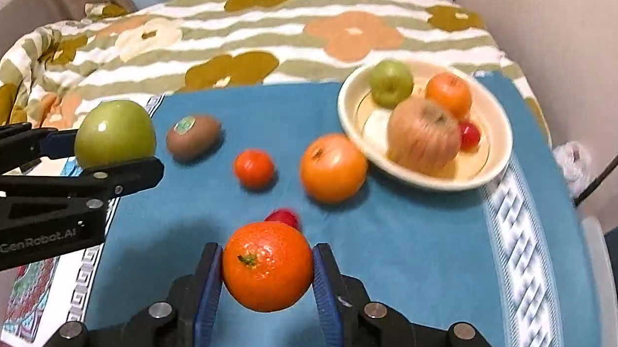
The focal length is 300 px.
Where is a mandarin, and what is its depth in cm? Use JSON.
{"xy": [268, 267], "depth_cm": 10.3}
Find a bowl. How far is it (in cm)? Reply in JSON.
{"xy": [497, 155], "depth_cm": 24.7}
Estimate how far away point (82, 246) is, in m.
0.103
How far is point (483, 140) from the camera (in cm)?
27.8
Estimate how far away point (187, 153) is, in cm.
31.9
